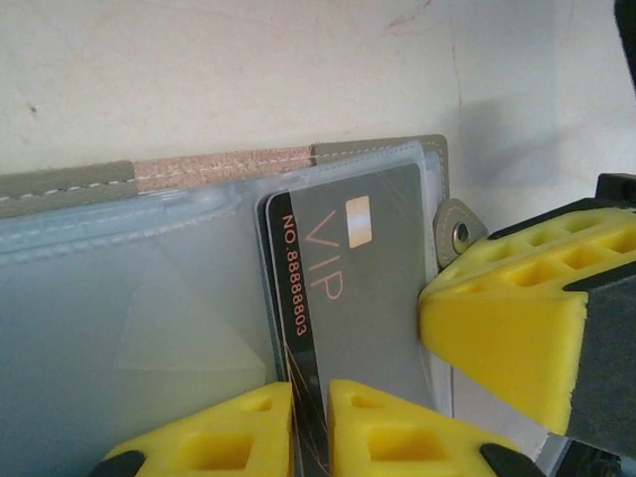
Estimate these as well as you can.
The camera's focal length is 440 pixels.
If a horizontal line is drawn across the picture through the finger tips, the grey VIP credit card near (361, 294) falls above it.
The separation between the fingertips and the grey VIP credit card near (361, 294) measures 33 mm.
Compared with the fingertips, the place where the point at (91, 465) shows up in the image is lower.
